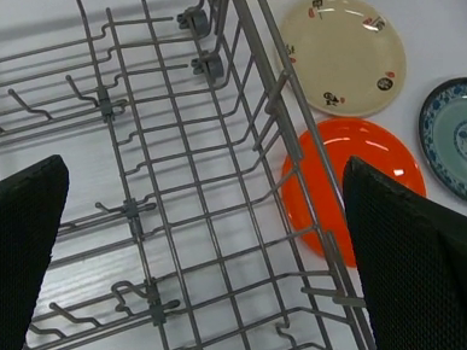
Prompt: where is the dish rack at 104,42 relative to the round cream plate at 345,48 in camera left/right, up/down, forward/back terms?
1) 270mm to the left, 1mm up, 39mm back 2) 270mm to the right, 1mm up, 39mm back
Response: 1) 270mm to the left, 1mm up, 39mm back

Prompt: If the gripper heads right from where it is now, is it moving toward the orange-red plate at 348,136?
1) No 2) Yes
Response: 2) Yes

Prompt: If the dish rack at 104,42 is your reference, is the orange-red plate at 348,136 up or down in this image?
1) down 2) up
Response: 1) down

